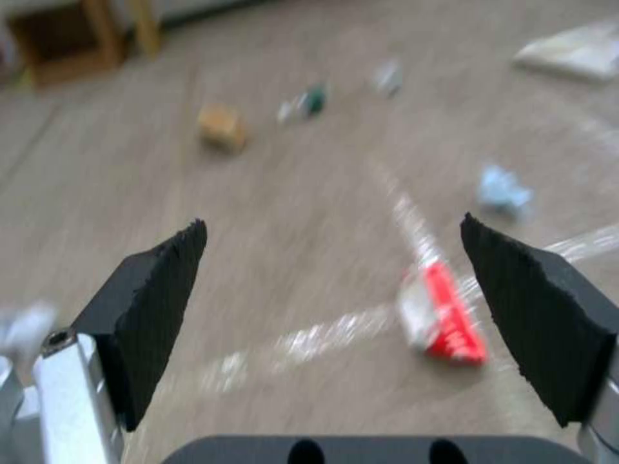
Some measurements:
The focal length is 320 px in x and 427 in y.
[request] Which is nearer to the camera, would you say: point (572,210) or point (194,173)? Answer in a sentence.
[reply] When point (572,210) and point (194,173) are compared by distance to the camera, the closer is point (572,210).
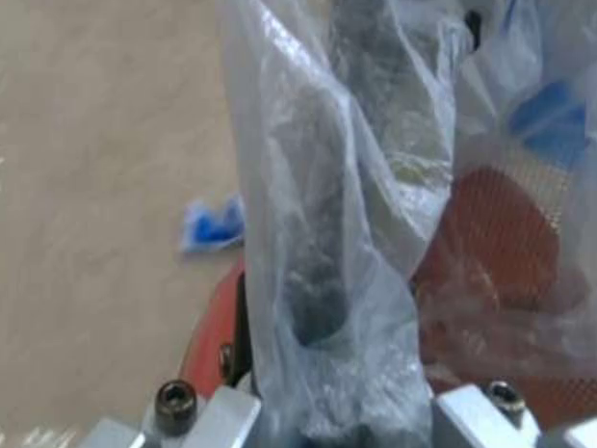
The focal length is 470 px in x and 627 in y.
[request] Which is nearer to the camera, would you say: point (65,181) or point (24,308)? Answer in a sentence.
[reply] When point (65,181) and point (24,308) are compared by distance to the camera, the closer is point (24,308).
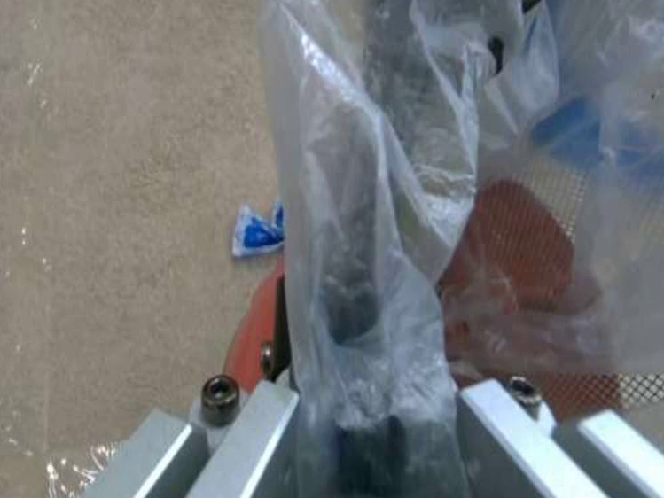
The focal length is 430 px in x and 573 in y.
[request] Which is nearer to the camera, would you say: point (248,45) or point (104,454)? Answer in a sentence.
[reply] When point (248,45) and point (104,454) are compared by distance to the camera, the closer is point (104,454).
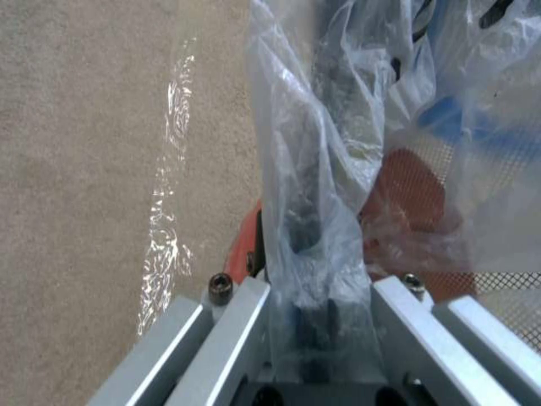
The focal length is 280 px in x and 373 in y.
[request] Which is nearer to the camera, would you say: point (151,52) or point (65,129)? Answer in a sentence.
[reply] When point (151,52) and point (65,129) are compared by distance to the camera, the closer is point (65,129).
